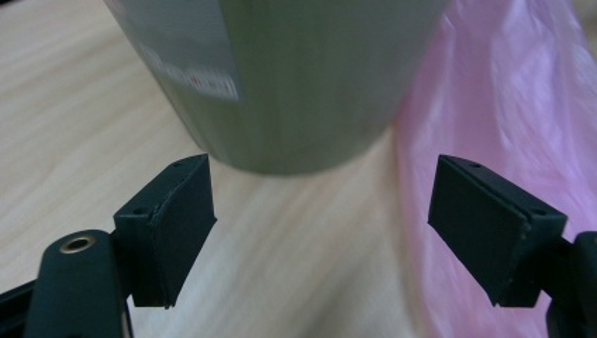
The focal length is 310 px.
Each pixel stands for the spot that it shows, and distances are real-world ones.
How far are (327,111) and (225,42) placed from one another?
0.06 metres

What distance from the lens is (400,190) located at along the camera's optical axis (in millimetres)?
186

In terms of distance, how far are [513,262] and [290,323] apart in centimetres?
10.8

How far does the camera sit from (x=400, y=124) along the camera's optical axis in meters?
0.22

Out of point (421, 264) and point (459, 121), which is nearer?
point (421, 264)

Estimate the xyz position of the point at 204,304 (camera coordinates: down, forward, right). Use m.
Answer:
(0.068, 0.152, -0.047)

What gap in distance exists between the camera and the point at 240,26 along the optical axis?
10.2 centimetres

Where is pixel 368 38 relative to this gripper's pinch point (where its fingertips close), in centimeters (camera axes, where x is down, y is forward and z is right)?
(-5.7, 0.1, 1.7)

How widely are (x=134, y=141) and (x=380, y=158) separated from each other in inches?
6.65

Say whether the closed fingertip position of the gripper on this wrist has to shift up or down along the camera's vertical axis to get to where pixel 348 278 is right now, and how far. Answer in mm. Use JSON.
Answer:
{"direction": "down", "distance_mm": 49}

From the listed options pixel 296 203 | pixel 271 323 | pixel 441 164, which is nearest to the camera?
pixel 441 164

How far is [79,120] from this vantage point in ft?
0.73

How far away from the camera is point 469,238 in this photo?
0.273 feet

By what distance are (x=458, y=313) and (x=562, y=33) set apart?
28.1 cm

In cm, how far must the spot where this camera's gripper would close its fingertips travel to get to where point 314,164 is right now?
7.2

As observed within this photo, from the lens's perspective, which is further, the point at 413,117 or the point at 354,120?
the point at 413,117

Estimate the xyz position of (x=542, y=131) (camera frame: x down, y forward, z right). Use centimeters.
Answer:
(-2.6, 21.0, 17.0)

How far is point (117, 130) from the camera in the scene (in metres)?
0.22

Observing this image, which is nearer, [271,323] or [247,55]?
[247,55]

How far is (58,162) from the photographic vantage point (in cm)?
20.3

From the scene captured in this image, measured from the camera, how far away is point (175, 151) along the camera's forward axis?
0.21 m

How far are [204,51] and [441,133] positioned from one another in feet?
0.55

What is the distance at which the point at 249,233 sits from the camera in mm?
173

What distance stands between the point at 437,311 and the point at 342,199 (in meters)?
0.07

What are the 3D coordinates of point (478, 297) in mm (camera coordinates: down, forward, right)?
(64, 152, 90)

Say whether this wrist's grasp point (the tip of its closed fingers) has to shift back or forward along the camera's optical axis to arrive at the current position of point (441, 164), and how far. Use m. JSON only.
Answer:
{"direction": "back", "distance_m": 0.019}

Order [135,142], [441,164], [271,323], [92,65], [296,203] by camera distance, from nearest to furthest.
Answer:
[441,164], [271,323], [296,203], [135,142], [92,65]
